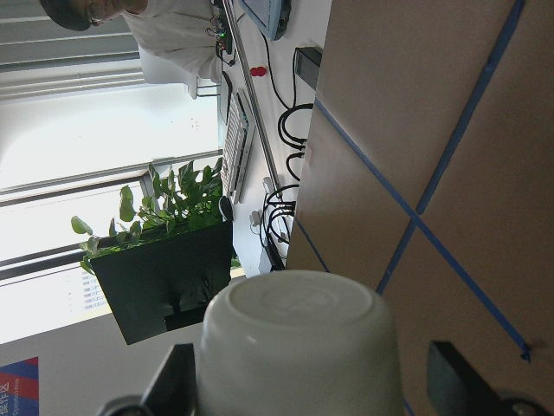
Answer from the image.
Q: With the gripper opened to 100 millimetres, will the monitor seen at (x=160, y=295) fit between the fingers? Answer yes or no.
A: No
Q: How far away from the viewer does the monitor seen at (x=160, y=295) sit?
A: About 1032 millimetres
